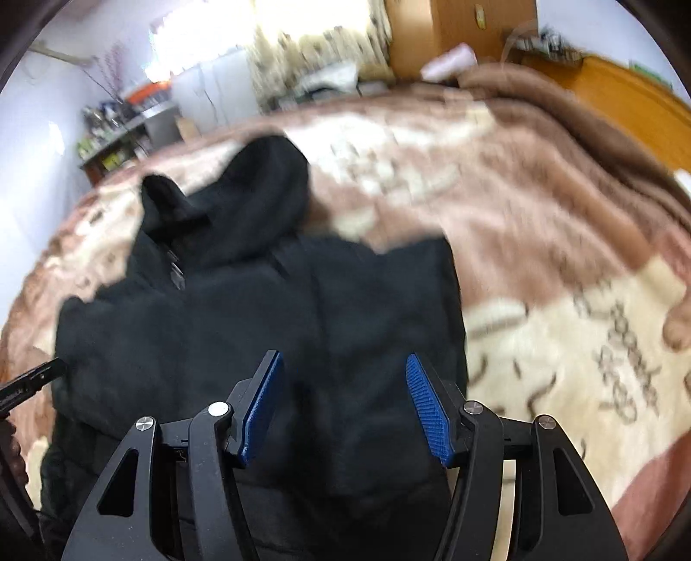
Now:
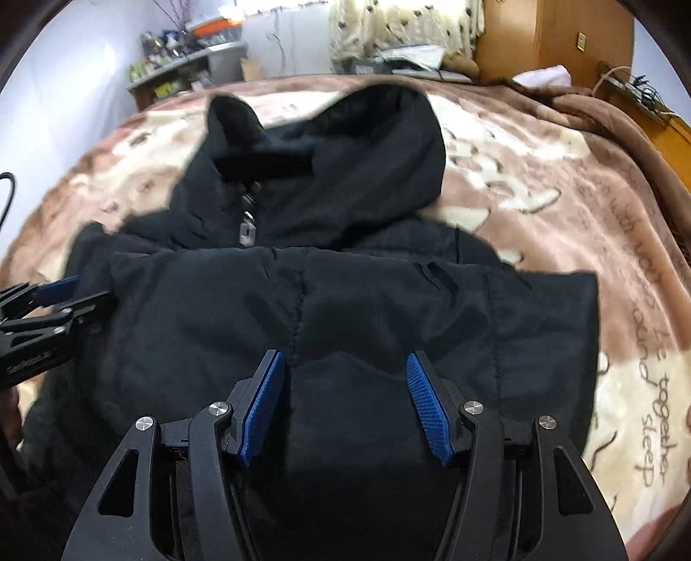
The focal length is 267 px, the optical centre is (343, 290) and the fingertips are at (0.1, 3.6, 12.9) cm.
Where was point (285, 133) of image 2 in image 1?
[200, 195]
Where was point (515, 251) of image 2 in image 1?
[398, 239]
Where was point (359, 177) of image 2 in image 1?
[244, 218]
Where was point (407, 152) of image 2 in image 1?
[276, 188]
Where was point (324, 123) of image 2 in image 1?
[226, 180]
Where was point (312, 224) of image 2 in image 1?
[214, 263]
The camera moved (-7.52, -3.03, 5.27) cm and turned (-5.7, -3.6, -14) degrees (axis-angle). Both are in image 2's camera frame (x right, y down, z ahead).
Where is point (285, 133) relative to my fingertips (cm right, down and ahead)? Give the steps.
In image 1: (200, 195)
Lens distortion: too large to triangulate
Depth ≈ 26.2 cm
Right of the camera ≈ -6.7 cm
Down from the camera ≈ -18.0 cm
Offset = (right, down, depth) − fingertips = (-6.7, -18.0, 26.2) − (0.1, 3.6, 12.9) = (-6.8, -21.6, 13.3) cm
Would the fingertips close on that exact spot? no
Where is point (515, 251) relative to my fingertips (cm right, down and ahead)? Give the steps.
In image 1: (398, 239)
Lens distortion: too large to triangulate
Depth ≈ 23.2 cm
Right of the camera ≈ 17.8 cm
Down from the camera ≈ -4.0 cm
Offset = (right, down, depth) − fingertips = (17.8, -4.0, 23.2) − (0.1, 3.6, 12.9) = (17.7, -7.6, 10.3) cm
Would the fingertips close on that exact spot? no
